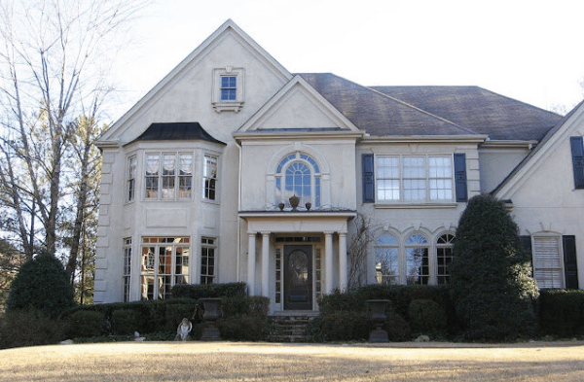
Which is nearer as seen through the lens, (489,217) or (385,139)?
(489,217)

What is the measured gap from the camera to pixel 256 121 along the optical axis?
2102 centimetres

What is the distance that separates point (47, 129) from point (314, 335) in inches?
695

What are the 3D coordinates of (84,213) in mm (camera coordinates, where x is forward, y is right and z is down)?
(31266, -10375, 1118)

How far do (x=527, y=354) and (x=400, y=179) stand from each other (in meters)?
9.67

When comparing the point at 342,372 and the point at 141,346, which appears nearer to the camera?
the point at 342,372

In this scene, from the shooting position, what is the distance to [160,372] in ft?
33.1

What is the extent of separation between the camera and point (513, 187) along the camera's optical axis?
795 inches

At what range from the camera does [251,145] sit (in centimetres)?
2097

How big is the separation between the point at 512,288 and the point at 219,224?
32.0ft

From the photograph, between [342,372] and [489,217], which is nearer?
[342,372]

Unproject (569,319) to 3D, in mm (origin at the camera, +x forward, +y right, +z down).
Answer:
(17625, 7821, 3616)

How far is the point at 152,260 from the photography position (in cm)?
2092

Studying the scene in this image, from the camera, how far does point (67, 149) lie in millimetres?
30828

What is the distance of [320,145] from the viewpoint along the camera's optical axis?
68.4ft

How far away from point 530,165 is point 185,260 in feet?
38.2

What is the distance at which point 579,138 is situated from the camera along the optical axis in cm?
2036

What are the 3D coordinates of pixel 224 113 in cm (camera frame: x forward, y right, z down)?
(2238, -242, -278)

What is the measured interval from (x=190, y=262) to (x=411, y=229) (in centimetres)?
746

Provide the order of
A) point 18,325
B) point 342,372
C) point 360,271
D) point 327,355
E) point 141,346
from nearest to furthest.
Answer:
point 342,372
point 327,355
point 141,346
point 18,325
point 360,271

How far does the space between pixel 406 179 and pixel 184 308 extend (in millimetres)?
8651

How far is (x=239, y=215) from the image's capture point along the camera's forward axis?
1977 centimetres

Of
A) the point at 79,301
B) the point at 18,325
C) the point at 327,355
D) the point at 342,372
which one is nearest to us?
the point at 342,372
